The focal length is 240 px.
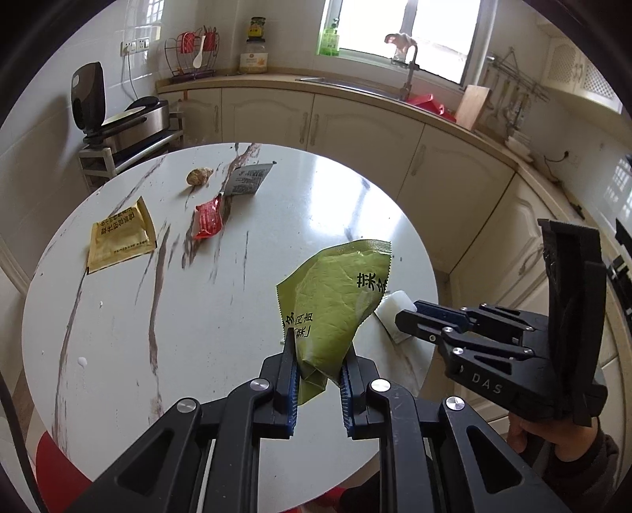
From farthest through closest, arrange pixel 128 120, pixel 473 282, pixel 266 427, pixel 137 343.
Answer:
pixel 473 282 → pixel 128 120 → pixel 137 343 → pixel 266 427

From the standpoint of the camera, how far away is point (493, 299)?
790 mm

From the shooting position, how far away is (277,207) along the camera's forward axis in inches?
14.40

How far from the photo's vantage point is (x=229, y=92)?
88.8 cm

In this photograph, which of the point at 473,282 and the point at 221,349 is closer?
the point at 221,349

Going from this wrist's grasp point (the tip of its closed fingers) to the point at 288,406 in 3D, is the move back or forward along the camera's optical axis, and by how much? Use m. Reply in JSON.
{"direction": "back", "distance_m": 0.059}

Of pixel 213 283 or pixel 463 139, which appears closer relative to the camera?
pixel 213 283

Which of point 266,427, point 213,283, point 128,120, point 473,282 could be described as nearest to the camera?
point 266,427

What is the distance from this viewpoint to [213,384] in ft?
0.642

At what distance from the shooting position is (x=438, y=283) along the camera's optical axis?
1281 mm

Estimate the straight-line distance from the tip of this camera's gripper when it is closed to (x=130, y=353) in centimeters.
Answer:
19.8

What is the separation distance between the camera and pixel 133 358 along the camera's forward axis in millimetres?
196

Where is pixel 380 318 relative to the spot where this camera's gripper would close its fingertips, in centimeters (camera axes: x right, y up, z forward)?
(5.9, -0.4, 10.0)

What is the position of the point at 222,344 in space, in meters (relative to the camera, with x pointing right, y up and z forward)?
(-0.086, -0.064, 0.223)

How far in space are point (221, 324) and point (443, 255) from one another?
46.83 inches

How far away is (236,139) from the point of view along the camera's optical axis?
3.437 feet

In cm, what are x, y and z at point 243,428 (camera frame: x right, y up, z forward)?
(-1.9, -4.0, 5.8)

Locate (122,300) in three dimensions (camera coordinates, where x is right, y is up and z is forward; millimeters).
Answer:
(-217, -28, 231)

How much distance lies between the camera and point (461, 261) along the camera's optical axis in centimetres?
114.1

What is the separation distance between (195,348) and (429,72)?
5.381 feet

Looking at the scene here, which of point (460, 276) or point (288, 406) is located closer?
point (288, 406)

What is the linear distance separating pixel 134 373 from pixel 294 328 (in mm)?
196

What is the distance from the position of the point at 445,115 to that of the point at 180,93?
4.158 ft

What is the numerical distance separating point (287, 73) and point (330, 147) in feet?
2.124

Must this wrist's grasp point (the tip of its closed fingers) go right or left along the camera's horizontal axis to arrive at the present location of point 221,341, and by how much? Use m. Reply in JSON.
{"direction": "left", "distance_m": 0.088}

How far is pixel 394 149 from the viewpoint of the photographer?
905 mm

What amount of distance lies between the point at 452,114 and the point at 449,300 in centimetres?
99.8
